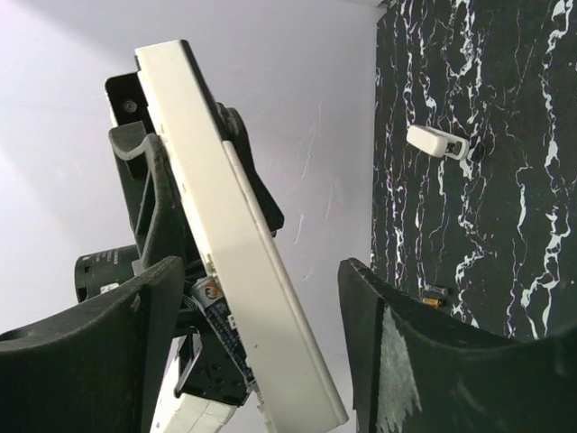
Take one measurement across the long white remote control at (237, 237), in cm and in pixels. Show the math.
Real size ≈ 2.4 cm
Endpoints: (200, 253), (267, 225)
Size in pixels = √((267 - 200)² + (253 - 225)²) = 73 px
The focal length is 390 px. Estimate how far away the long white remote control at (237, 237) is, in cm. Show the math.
Distance = focal length · real size / size in pixels = 390 · 2.4 / 73 = 12.8 cm
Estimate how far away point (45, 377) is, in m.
0.062
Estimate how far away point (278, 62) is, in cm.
76.3
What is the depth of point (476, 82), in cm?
53.0
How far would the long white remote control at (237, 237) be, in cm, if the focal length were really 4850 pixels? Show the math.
Distance = focal length · real size / size in pixels = 4850 · 2.4 / 73 = 159.5 cm
